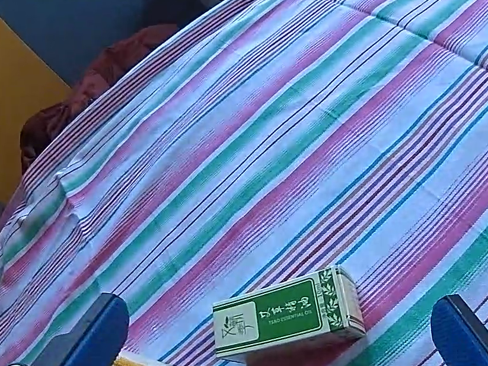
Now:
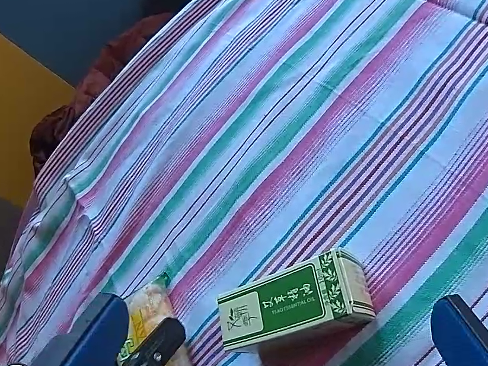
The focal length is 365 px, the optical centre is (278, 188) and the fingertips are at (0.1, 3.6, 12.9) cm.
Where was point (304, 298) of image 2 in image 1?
[302, 310]
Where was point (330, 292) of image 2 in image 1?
[328, 306]
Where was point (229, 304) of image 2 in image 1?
[225, 312]
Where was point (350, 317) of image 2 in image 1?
[344, 331]
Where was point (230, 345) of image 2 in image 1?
[224, 352]
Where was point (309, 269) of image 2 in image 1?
[308, 283]
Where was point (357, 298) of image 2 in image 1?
[352, 313]
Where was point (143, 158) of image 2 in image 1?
[140, 164]
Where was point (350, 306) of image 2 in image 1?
[346, 320]
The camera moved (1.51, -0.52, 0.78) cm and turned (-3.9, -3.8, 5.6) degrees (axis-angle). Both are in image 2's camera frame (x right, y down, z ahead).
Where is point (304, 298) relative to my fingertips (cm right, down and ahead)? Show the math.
Same point in image 1: (302, 310)
Lens distortion: small
Without the rotation = (302, 310) rotated by (3.9, 3.8, -5.6) degrees = (336, 280)
Parallax in x = 336 - 304 = 32 px
Pixels from centre = 336 - 278 = 58 px
Depth = (focal length × move right - pixels from centre × move ahead) / parallax = (365 × 1.51 - 58 × 0.78) / 32 = (551.15 - 45.24) / 32 = 505.91 / 32 = 15.8 cm
Right of the camera ≈ 1.2 cm
Down from the camera ≈ 4.9 cm
Offset = (right, down, depth) - fingertips = (1.2, 4.9, 15.8) - (0.1, 3.6, 12.9) = (1.1, 1.3, 2.9) cm
Between the fingers? no
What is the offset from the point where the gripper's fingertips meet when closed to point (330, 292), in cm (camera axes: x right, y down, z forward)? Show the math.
Same point in image 1: (328, 306)
Lens distortion: small
Without the rotation = (328, 306) rotated by (3.9, 3.8, -5.6) degrees = (362, 274)
Parallax in x = 362 - 330 = 32 px
Pixels from centre = 362 - 278 = 84 px
Depth = (focal length × move right - pixels from centre × move ahead) / parallax = (365 × 1.51 - 84 × 0.78) / 32 = (551.15 - 65.52) / 32 = 485.63 / 32 = 15.2 cm
Right of the camera ≈ 2.2 cm
Down from the camera ≈ 4.5 cm
Offset = (right, down, depth) - fingertips = (2.2, 4.5, 15.2) - (0.1, 3.6, 12.9) = (2.1, 0.9, 2.3) cm
Between the fingers? no
